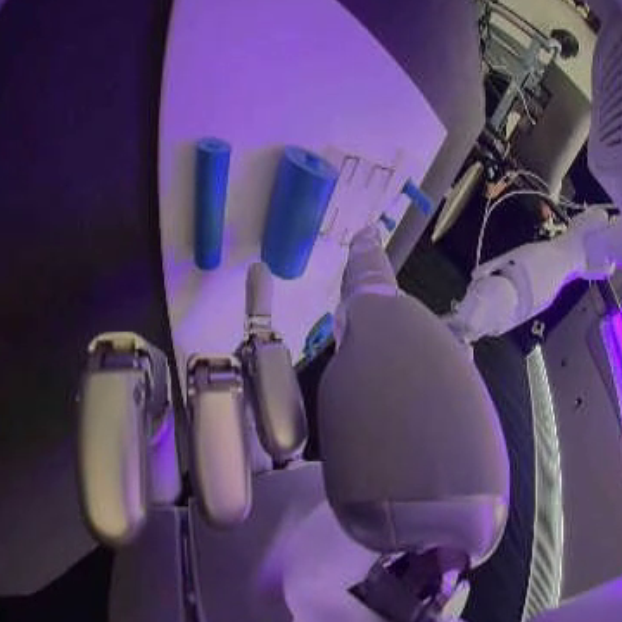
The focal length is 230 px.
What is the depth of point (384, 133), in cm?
16.3
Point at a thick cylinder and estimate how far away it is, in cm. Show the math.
Location: (298, 211)
Opposite edges: (269, 206), (321, 223)
Size in the image = √((321 − 269)² + (223 − 206)²) = 55 px
Actual size ≈ 3.0 cm
Depth = focal length × actual size / size in the image = 230 × 3.0 / 55 = 12.5 cm
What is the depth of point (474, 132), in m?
0.393
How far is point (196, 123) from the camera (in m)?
0.072
